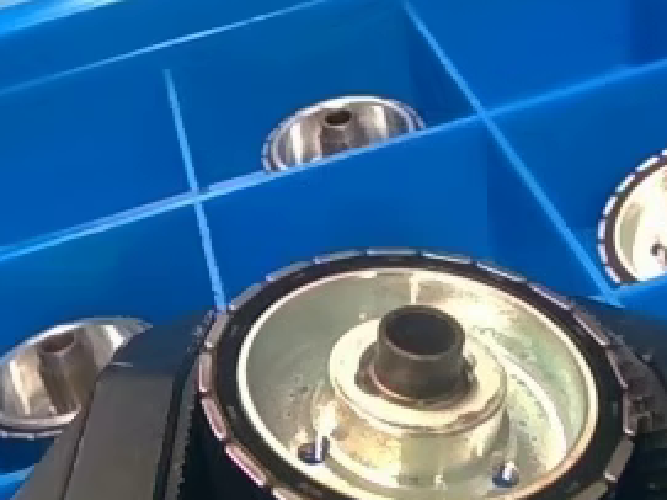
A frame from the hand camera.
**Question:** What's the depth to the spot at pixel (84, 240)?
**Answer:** The camera sees the spot at pixel (84, 240) at a depth of 17.3 cm.

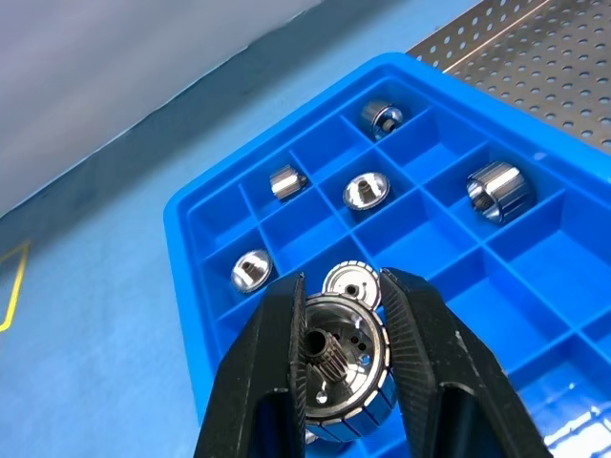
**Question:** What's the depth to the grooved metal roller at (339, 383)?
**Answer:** The camera sees the grooved metal roller at (339, 383) at a depth of 9.1 cm.

